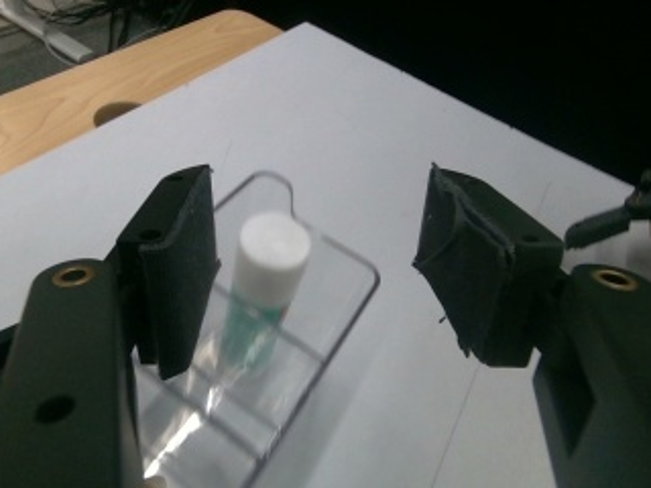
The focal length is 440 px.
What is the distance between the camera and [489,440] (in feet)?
0.767

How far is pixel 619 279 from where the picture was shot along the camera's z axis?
8.1cm

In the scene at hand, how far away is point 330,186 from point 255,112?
0.098 m

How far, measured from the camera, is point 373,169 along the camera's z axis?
0.356 m

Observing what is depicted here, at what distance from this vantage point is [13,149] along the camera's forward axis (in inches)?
11.70

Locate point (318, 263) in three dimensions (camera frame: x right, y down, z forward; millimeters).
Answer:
(-5, 12, 279)

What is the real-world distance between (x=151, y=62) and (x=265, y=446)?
0.366m

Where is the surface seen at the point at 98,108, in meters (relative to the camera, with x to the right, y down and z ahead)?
(-0.187, -0.112, 0.348)

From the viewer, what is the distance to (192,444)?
19.4cm

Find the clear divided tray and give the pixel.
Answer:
(336,306)

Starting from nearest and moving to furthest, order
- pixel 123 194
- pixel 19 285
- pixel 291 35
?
pixel 19 285
pixel 123 194
pixel 291 35

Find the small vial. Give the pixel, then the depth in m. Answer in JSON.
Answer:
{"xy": [269, 283], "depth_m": 0.190}

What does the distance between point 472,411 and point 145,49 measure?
1.377ft

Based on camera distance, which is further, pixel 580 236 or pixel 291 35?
pixel 291 35

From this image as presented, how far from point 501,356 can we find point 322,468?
0.141 m

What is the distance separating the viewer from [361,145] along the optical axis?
0.374m

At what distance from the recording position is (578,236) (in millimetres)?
313

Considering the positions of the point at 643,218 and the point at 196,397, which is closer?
the point at 196,397

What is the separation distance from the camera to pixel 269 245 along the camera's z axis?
18.6 centimetres
